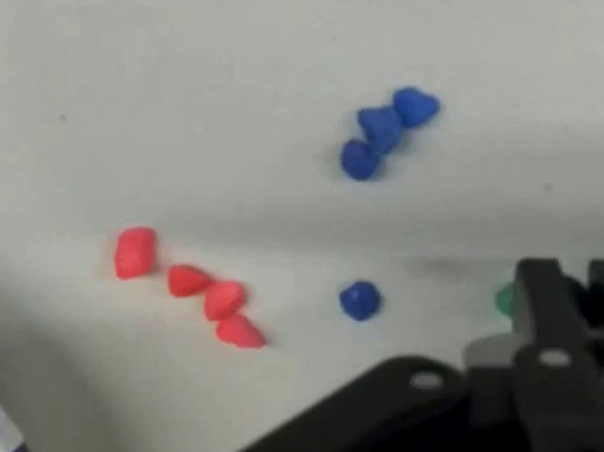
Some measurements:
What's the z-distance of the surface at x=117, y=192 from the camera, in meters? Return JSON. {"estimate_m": 0.187}
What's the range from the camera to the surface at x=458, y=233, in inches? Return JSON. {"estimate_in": 7.2}
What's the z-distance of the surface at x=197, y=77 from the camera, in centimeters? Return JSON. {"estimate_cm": 17.3}
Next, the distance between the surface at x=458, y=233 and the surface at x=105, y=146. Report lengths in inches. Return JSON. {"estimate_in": 2.8}
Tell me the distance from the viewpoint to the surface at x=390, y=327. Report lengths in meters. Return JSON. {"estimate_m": 0.197}
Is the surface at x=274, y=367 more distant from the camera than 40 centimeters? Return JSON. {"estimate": false}
